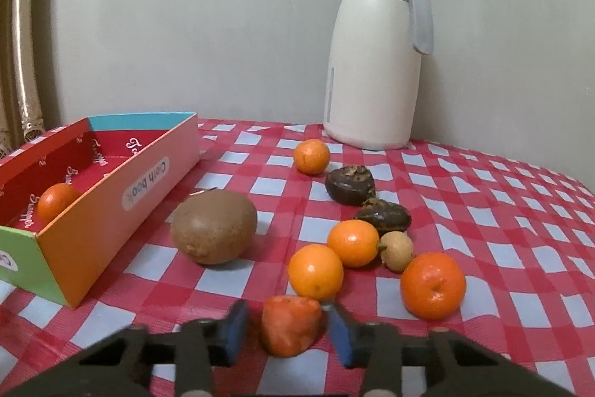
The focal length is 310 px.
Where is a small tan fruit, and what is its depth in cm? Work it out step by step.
Location: (398, 254)
Edge pixels: (396, 231), (398, 272)
Size in the image = sqrt((398 - 396)^2 + (272 - 231)^2) = 41 px
Real size: about 2.7 cm
Depth = focal length * real size / size in the image = 310 * 2.7 / 41 = 20.4 cm
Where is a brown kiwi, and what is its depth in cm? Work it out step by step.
Location: (214, 224)
Edge pixels: (171, 227), (256, 227)
Size in the image = 256 - 171 = 85 px
Real size: about 5.4 cm
Depth = focal length * real size / size in the image = 310 * 5.4 / 85 = 19.7 cm
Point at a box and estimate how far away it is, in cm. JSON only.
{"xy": [37, 256], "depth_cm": 12.8}
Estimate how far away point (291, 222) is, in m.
0.246
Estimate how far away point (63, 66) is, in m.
0.493
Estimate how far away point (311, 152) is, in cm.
30.2
